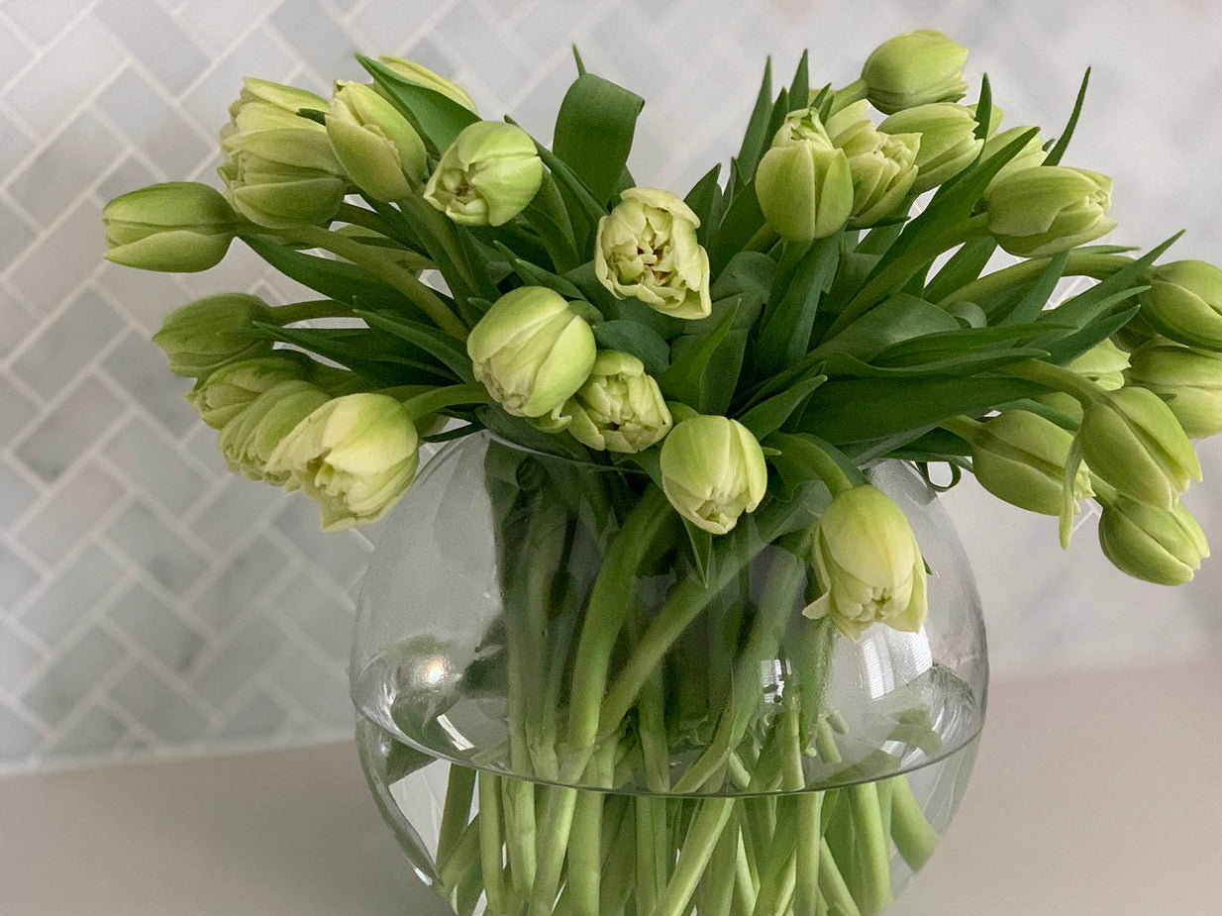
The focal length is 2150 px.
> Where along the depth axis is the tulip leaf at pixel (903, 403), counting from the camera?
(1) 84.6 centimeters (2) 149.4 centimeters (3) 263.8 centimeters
(1) 84.6 centimeters
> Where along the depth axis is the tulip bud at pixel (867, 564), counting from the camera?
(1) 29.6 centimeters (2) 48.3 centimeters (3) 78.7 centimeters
(3) 78.7 centimeters
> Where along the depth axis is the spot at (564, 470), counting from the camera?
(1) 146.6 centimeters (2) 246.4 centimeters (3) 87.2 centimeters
(3) 87.2 centimeters
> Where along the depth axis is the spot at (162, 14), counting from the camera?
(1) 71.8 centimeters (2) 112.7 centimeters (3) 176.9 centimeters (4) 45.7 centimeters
(2) 112.7 centimeters
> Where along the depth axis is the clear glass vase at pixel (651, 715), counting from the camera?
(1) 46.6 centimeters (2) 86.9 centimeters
(2) 86.9 centimeters
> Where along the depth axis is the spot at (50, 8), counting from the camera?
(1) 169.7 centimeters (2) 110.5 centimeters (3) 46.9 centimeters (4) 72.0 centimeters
(2) 110.5 centimeters
